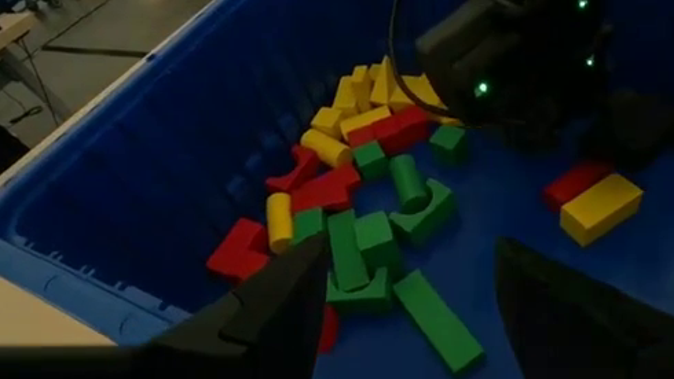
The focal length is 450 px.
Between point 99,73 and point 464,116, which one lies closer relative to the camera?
point 464,116

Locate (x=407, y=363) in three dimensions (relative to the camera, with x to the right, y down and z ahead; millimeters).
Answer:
(58, 143, 364)

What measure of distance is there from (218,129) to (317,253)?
39.7cm

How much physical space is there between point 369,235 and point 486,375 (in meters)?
0.14

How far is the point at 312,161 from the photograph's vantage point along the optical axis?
1.693 ft

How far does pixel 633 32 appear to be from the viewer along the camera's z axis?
366 millimetres

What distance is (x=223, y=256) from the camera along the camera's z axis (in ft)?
1.52

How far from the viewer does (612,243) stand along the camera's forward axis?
0.36m

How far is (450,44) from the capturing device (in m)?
0.28

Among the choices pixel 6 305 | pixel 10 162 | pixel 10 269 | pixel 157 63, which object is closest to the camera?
pixel 10 269

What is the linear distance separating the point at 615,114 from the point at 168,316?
353mm

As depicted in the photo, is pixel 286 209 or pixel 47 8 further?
pixel 47 8

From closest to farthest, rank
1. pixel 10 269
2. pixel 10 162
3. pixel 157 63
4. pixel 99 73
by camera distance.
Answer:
pixel 10 269, pixel 157 63, pixel 10 162, pixel 99 73

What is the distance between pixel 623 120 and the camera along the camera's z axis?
33.8 centimetres

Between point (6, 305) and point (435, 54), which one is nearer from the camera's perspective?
point (435, 54)

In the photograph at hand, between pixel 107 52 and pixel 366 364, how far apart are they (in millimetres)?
3449

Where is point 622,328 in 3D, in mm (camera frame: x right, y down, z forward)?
(41, 20, 60)

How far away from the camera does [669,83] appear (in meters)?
0.38

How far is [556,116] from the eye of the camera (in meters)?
0.34

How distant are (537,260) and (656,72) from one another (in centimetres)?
40.7

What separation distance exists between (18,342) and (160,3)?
3.56m

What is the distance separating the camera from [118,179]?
15.60 inches

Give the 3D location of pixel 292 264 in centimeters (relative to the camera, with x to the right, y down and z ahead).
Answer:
(-0.9, 1.5, 8.9)
